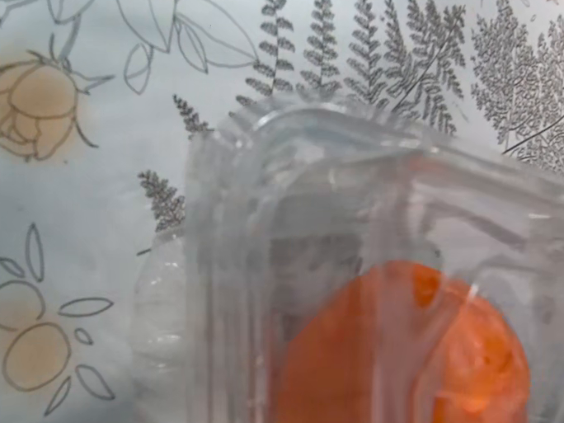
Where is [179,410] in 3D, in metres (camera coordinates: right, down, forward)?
(-0.023, 0.042, 0.121)

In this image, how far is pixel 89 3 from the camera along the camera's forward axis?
114 millimetres

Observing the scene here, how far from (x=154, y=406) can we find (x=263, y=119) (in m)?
0.07

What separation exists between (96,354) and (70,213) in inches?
1.07

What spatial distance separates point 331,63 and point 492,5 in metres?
0.11

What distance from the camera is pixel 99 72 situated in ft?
0.37

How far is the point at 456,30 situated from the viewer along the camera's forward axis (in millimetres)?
216

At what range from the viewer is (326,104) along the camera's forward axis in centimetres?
16.3

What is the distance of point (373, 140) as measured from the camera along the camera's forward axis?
6.95 inches

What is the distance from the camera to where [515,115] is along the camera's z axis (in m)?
0.25

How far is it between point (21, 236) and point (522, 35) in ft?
0.75

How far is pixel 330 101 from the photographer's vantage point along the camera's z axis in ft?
0.54

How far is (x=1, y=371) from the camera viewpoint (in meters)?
0.10

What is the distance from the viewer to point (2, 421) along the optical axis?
0.10 meters

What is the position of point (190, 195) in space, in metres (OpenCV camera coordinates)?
(-0.021, -0.003, 0.128)

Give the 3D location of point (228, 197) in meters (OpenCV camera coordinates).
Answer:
(-0.013, -0.003, 0.135)
